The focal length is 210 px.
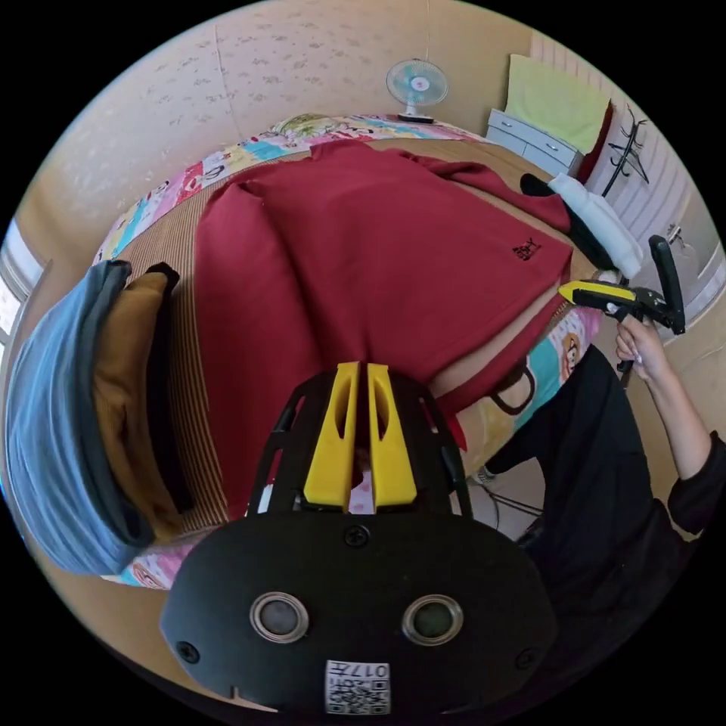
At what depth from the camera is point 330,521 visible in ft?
0.159
